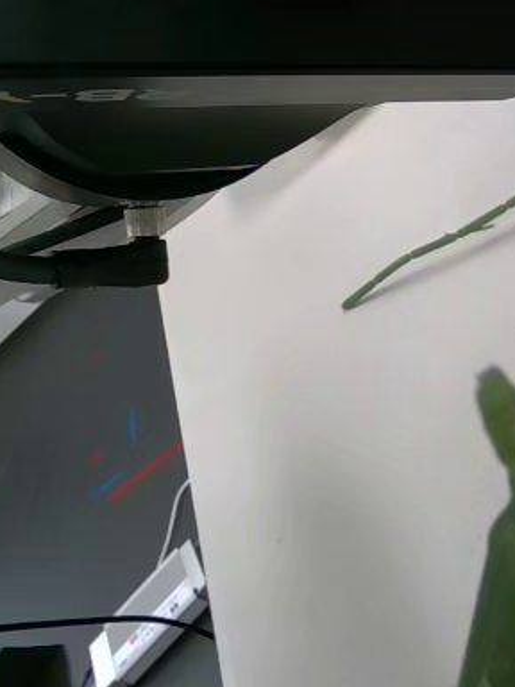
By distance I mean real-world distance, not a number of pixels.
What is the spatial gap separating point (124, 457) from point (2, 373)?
1137 millimetres

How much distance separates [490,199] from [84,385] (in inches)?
81.05

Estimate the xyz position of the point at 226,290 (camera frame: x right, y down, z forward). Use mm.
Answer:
(-26, -45, 598)

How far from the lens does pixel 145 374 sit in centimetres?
213.1

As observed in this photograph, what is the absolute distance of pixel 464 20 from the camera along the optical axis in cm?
9.1

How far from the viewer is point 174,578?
58.36 inches

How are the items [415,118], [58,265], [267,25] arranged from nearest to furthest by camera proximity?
[267,25] → [58,265] → [415,118]

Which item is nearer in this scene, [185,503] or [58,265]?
[58,265]

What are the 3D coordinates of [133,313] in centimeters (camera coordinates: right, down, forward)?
(-41.8, -10.1, 237.2)

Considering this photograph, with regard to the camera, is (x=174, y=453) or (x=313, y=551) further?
(x=174, y=453)

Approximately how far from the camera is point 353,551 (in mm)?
383

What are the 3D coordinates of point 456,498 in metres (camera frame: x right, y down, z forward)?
(0.100, 0.078, 0.356)

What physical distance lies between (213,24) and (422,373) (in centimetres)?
35.0

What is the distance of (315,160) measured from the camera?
60.3 centimetres

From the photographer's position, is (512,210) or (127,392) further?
(127,392)

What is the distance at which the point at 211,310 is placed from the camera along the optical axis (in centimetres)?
59.9

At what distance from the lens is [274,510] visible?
1.435 ft

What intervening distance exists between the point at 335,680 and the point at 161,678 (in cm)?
125.2

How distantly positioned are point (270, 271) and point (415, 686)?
13.03 inches

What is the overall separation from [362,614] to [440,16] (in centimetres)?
32.8

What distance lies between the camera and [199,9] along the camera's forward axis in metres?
0.08

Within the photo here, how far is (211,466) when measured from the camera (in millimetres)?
500

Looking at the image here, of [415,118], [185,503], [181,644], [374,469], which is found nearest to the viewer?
[374,469]
